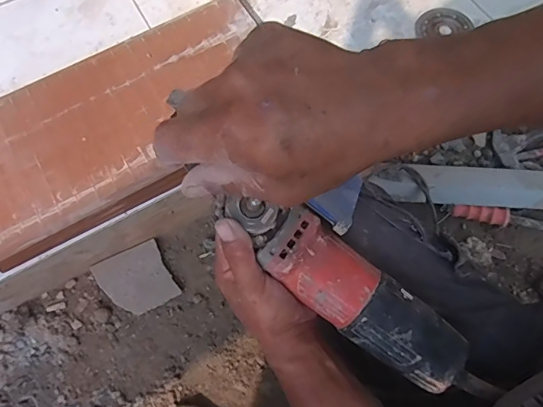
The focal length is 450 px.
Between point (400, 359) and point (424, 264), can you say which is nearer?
point (400, 359)

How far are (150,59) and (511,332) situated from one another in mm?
617

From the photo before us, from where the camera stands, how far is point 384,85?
0.210 m

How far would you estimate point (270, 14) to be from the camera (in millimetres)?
789

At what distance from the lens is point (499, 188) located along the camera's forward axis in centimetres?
72.5

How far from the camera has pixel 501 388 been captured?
39.4 cm

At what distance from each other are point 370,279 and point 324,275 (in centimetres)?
4.0

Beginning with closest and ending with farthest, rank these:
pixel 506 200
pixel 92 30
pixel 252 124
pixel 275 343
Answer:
pixel 252 124
pixel 275 343
pixel 506 200
pixel 92 30

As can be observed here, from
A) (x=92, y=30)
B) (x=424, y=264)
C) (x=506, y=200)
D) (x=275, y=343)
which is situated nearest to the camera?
(x=275, y=343)

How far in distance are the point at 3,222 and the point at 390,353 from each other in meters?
0.531

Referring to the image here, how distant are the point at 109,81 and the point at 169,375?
18.21 inches

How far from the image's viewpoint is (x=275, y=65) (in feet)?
0.683

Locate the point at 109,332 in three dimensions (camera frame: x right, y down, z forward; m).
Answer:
(-0.256, 0.206, 0.721)

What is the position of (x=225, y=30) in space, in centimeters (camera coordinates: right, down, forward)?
(-7.3, -28.0, 72.9)

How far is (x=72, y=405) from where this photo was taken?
0.683 m

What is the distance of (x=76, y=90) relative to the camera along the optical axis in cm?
69.8

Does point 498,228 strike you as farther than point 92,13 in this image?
No

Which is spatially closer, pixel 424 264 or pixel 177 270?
pixel 424 264

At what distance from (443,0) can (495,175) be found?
1.065 ft

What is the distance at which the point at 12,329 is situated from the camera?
0.707 m

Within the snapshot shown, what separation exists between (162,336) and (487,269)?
53.4 centimetres

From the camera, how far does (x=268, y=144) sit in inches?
7.99

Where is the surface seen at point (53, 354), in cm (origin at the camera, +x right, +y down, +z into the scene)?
(-33.9, 23.6, 70.8)
